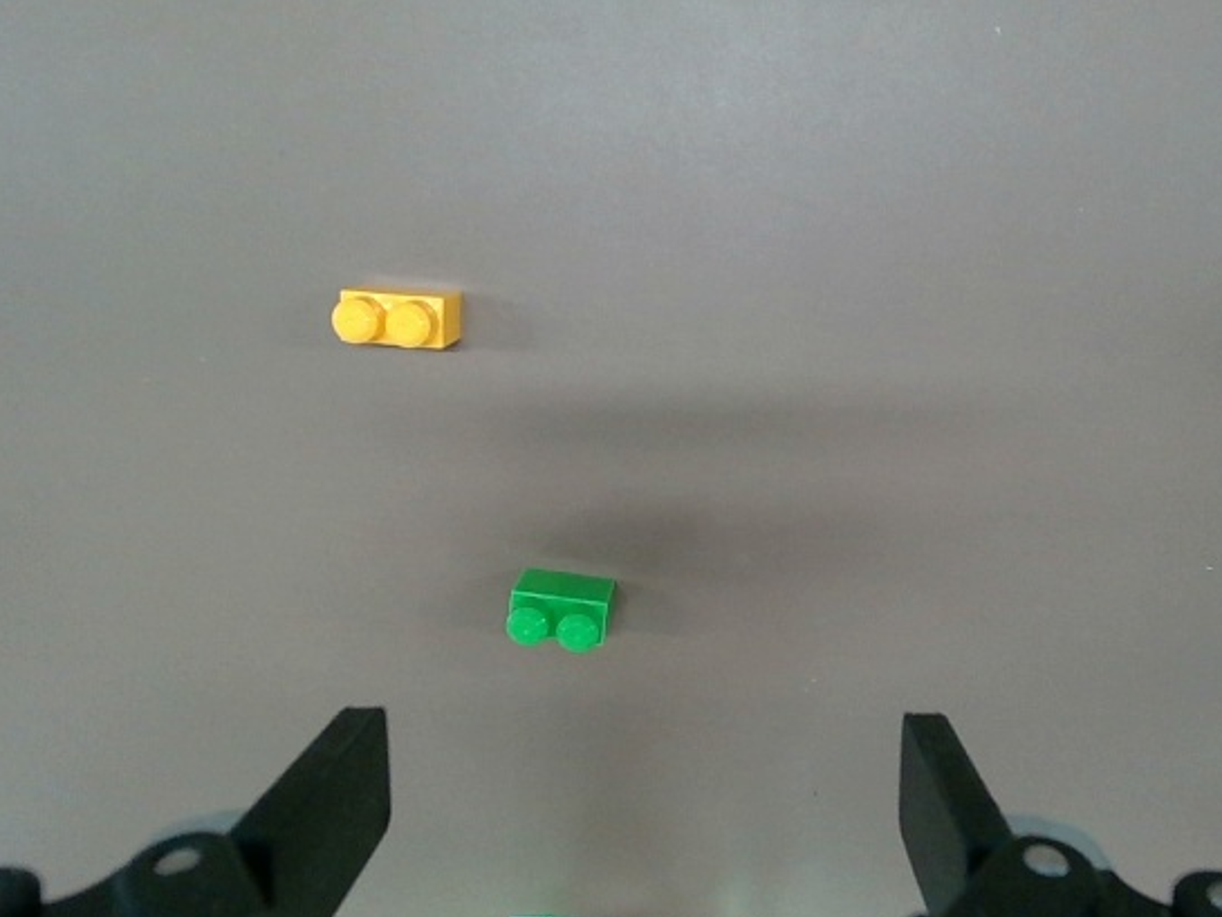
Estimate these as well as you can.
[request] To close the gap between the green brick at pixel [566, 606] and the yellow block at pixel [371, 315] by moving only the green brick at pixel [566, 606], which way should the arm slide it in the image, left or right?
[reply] left
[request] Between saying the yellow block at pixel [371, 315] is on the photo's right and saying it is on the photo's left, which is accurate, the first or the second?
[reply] the second
